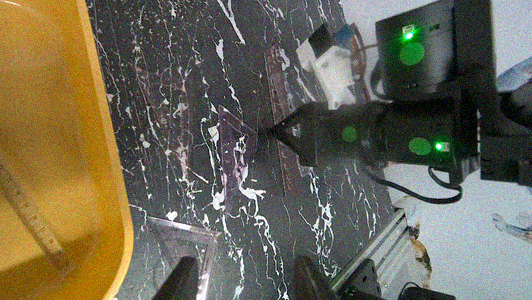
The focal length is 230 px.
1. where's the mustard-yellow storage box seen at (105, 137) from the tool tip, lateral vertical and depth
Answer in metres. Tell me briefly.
Should be 0.096 metres to the left, 0.019 metres up and 0.077 metres forward.
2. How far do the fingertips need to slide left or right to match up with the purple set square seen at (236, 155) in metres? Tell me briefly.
0.015 metres to the left, more or less.
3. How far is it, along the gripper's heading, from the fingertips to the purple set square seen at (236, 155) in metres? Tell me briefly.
Looks like 0.192 metres.
